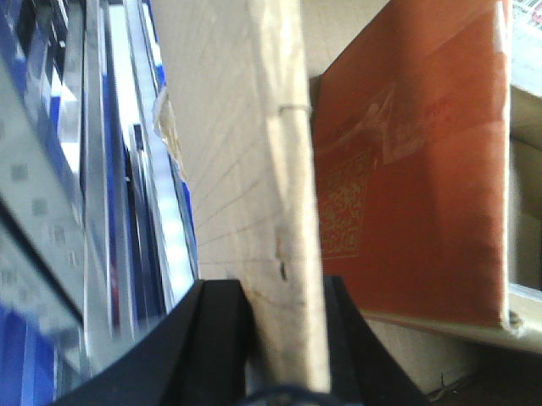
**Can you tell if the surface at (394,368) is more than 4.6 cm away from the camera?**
yes

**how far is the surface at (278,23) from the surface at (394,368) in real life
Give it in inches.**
~2.4 in

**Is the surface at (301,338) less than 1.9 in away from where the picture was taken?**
no

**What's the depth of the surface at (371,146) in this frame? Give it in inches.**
~8.9 in

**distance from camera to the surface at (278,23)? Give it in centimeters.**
~6.9 cm

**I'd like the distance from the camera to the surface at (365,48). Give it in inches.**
~9.6 in

